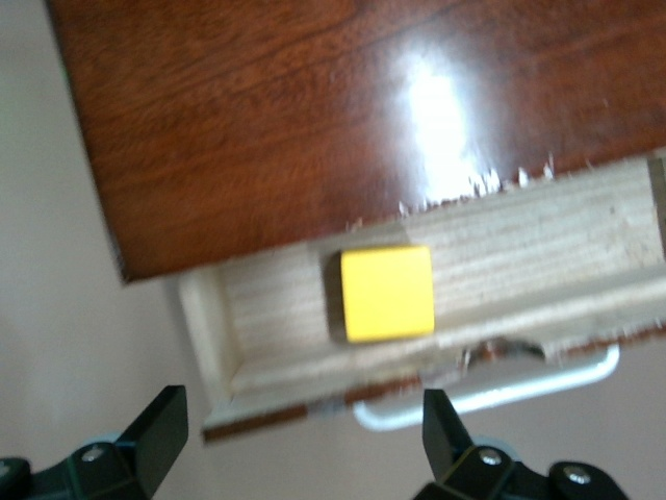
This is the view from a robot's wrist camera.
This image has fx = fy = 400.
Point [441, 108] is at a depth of 17.7 cm.
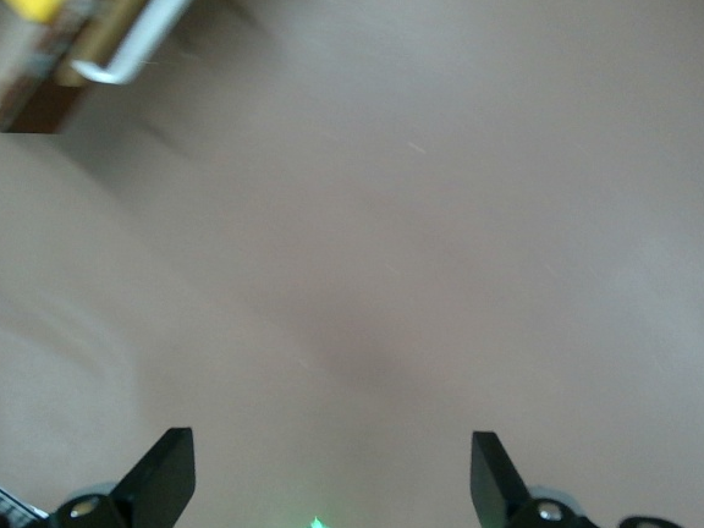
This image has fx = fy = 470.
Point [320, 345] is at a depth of 61.1 cm.
